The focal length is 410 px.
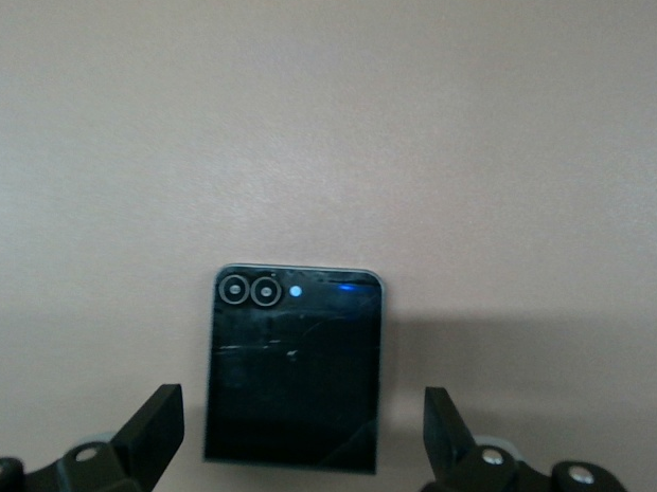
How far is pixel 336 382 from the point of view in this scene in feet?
0.559

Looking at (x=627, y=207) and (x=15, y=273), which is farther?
(x=15, y=273)

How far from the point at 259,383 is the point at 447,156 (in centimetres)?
12.8

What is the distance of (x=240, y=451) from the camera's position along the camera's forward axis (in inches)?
6.72

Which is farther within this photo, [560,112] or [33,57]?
[33,57]

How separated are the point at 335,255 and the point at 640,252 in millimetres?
132

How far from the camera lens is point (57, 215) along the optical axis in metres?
0.195

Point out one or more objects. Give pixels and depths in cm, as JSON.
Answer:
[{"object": "small square flip phone", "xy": [294, 369], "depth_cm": 17.1}]

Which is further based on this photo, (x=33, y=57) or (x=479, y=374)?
(x=33, y=57)

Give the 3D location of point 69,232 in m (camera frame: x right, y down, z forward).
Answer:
(-0.123, -0.007, 0.194)

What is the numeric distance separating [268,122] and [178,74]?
0.050m

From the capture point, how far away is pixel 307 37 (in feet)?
0.624

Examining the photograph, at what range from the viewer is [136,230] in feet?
0.629

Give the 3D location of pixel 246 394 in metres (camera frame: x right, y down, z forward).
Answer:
(-0.034, 0.062, 0.172)

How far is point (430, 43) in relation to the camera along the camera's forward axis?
18.6 centimetres

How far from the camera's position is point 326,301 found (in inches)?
6.80

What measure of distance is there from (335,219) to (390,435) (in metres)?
0.098

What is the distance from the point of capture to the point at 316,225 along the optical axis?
0.185m
